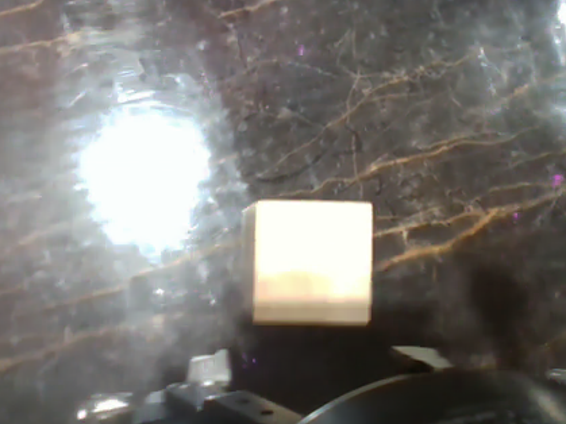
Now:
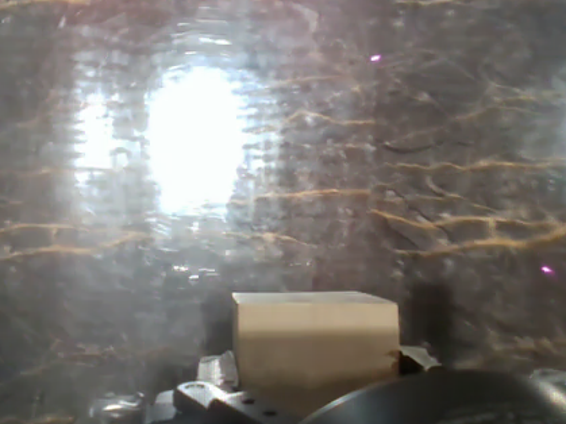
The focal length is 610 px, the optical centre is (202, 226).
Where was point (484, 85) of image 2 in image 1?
[347, 80]
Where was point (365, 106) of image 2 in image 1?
[222, 140]
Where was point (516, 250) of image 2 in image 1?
[442, 256]
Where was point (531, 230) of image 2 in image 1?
[452, 228]
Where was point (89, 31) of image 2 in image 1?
out of view
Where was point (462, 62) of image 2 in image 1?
[316, 61]
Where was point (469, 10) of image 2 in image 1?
[305, 0]
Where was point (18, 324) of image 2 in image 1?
out of view
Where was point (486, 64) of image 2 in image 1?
[343, 55]
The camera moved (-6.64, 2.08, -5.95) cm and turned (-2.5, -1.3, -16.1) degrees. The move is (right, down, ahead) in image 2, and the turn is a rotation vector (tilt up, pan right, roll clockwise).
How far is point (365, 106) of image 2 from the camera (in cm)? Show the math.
Same point in image 1: (222, 140)
Lens distortion: small
Without the rotation = (222, 140) rotated by (2.5, 1.3, 16.1) degrees = (263, 124)
Shift in x = 263 - 365 = -102 px
Pixels from centre = 263 - 202 = 61 px
Depth = (focal length × move right - pixels from centre × move ahead) / shift = (610 × (-6.64) - 61 × (-5.95)) / (-102) = (-4050.4 - (-362.95)) / (-102) = -3687.45 / (-102) = 36.2 cm
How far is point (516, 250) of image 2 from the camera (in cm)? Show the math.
Same point in image 1: (442, 256)
Lens distortion: small
Without the rotation = (442, 256) rotated by (2.5, 1.3, 16.1) degrees = (443, 297)
Shift in x = 443 - 516 = -73 px
Pixels from centre = 443 - 202 = 241 px
Depth = (focal length × move right - pixels from centre × move ahead) / shift = (610 × (-6.64) - 241 × (-5.95)) / (-73) = (-4050.4 - (-1433.95)) / (-73) = -2616.45 / (-73) = 35.8 cm
